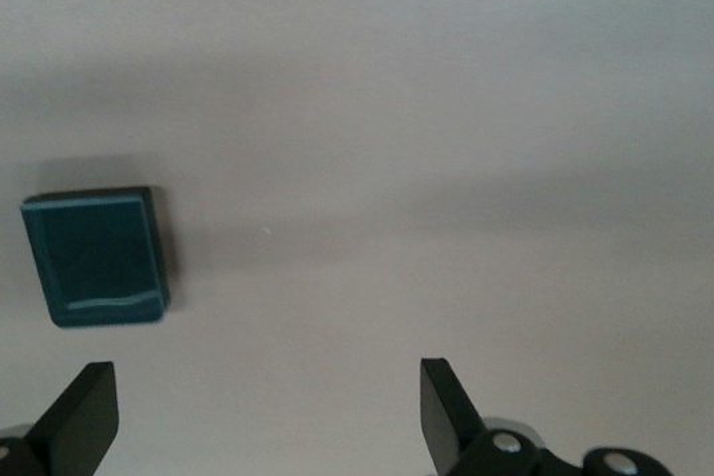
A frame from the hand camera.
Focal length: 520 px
The range from the camera to the phone at (x=95, y=258) is 29.5 cm.
To grasp the phone at (x=95, y=258), the gripper must open about 7.2 cm.
